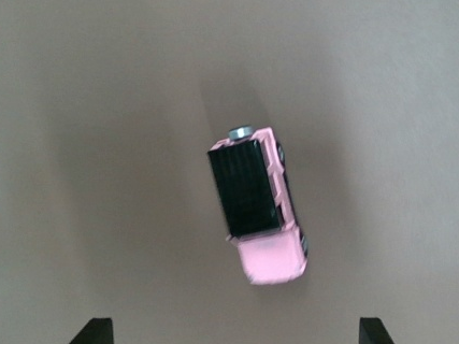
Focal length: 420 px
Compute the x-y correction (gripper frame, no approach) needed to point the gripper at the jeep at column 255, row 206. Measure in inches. Move 0.2 inches to the right and 1.0 inches up.
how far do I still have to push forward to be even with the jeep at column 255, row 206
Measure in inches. 4.7 inches or so.
